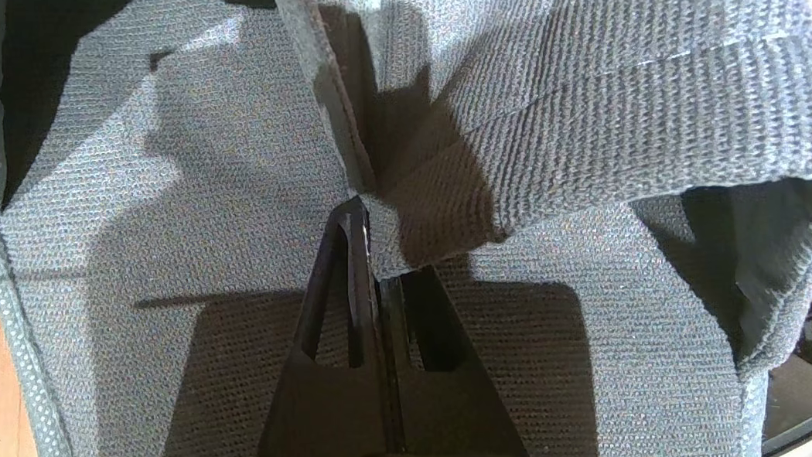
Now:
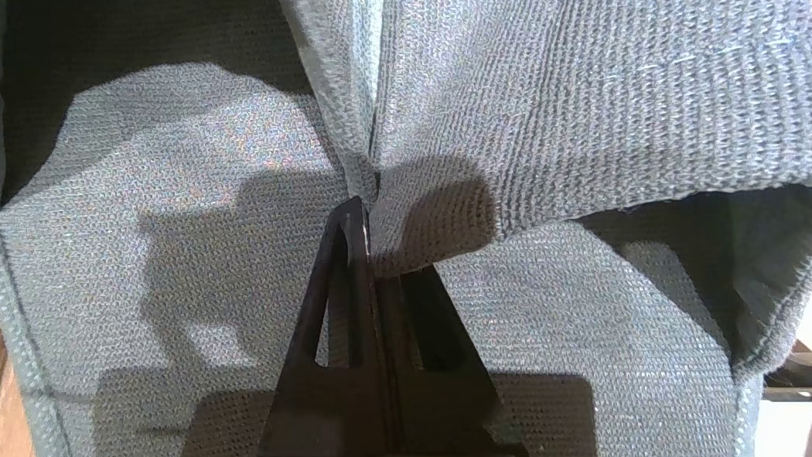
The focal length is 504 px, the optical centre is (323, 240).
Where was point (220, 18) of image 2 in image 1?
out of view
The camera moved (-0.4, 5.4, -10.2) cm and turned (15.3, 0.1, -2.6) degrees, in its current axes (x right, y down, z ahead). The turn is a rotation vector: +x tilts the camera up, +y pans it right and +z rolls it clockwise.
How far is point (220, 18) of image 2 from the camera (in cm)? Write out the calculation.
In image 1: out of view, so can't triangulate
Depth by eye ≈ 16.6 cm
